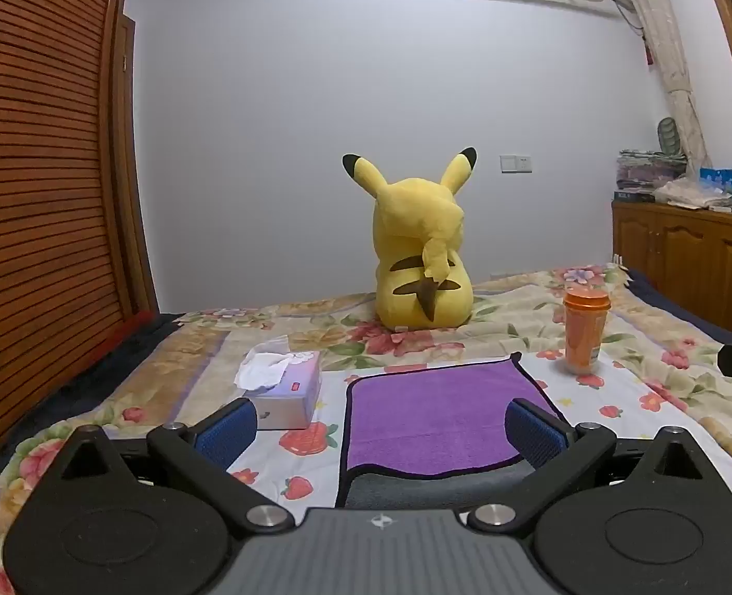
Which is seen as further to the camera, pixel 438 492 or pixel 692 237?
pixel 692 237

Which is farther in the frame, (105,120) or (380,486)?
(105,120)

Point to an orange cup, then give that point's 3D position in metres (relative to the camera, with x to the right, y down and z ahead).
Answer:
(585,332), at (0.353, 0.054, 0.548)

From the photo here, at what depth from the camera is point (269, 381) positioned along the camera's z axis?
527mm

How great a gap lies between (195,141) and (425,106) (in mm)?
1179

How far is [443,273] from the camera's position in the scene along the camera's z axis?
849 millimetres

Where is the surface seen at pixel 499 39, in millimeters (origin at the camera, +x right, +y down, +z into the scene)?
(684, -1379, 1620)

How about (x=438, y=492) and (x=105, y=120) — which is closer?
(x=438, y=492)

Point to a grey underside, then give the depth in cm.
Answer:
[432,490], 34.7 cm

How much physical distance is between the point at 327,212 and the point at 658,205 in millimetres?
1634

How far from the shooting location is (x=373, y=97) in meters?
1.719

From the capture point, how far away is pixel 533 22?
1.579 metres

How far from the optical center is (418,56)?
166.1 centimetres

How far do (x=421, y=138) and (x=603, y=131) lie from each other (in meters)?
1.053

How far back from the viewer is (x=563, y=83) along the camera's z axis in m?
1.662

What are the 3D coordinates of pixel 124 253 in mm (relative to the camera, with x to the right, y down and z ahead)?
(-663, -125, 904)

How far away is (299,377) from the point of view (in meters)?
0.551

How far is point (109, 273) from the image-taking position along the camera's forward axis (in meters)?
0.854

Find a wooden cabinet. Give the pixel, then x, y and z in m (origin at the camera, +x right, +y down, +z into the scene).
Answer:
[707, 259], at (1.388, -0.173, 1.108)

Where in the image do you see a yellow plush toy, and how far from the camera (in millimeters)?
(422, 265), 882 millimeters

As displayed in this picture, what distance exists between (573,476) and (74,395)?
2.577 feet

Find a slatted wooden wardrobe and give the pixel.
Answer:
(32, 213)

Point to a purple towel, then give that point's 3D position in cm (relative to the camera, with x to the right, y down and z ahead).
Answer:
(435, 410), at (9.8, 16.0, 52.6)
